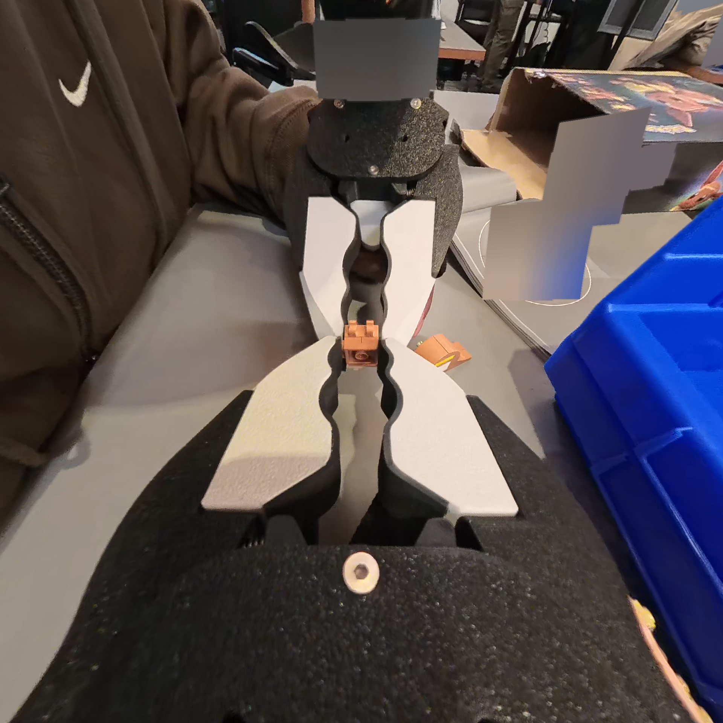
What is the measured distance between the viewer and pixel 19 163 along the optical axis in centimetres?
13.7

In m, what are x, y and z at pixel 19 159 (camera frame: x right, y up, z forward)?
(-0.155, 0.092, 0.137)

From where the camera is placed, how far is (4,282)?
13.7 centimetres

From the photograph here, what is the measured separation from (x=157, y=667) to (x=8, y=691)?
0.507 feet

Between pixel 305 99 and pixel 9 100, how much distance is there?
7.30 inches

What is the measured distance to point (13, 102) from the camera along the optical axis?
13.4 cm

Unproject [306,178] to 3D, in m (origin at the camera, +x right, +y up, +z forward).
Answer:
(-0.029, 0.098, 0.162)

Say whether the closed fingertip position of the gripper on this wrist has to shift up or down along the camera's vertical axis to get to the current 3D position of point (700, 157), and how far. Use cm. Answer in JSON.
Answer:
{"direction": "up", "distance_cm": 20.0}

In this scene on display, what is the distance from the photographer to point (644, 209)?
0.357m

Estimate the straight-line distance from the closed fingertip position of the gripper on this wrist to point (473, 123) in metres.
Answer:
0.573

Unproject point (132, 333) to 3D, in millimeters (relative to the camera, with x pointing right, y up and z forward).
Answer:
(-164, 20, 217)

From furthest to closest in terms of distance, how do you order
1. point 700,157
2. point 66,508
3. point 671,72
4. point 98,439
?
point 671,72 > point 700,157 > point 98,439 > point 66,508

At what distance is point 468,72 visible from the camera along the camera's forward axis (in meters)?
2.850

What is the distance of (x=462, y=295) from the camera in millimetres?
259

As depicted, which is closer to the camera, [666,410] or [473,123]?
[666,410]

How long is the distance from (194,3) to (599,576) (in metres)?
0.418

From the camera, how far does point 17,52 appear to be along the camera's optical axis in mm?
133

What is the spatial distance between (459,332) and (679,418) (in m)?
0.136

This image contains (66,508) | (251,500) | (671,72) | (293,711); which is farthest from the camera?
(671,72)

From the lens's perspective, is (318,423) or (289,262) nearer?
(318,423)

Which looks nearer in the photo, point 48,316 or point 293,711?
point 293,711

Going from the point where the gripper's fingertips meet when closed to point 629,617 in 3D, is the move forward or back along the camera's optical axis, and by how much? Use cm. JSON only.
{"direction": "back", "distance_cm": 9.5}

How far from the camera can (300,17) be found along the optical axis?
5.718ft

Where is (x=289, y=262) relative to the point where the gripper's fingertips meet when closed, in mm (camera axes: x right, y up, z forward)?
(-64, 80, 129)

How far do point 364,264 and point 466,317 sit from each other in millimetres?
94

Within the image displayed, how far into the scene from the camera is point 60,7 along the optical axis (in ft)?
0.512

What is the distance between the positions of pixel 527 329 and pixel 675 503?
0.471ft
